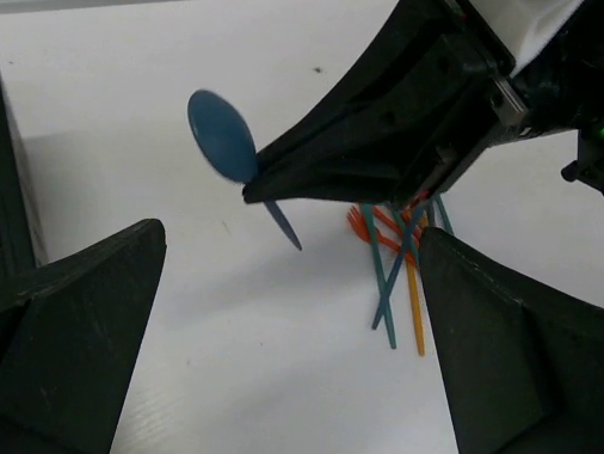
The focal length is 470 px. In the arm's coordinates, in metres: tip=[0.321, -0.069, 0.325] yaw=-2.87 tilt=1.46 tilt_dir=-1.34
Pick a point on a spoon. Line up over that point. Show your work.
Spoon: pixel (222, 135)
Spot straight below the gripper: (190, 388)
Offset right in the picture: about -0.022 m (as if seen from straight overhead; perspective puts the point's pixel right of the landing spot)
Offset up in the picture: about 0.054 m
Picture right, in the arm's axes = (cos(yaw), sin(yaw)) = (cos(-2.87), sin(-2.87)) = (-0.963, -0.268)
Picture up, in the arm's axes = (-sin(yaw), cos(yaw)) = (0.268, -0.963)
Move = offset right * picture right + offset up * picture up = -0.022 * (-0.963, -0.268) + 0.054 * (0.268, -0.963) = (0.036, -0.046) m
New position = tip + move = (0.321, -0.069) + (0.036, -0.046) = (0.357, -0.115) m
Length of the move = sqrt(0.036^2 + (-0.046)^2) = 0.058 m
Lined up to begin with (within 0.02 m)? 0.058 >= 0.02, so no
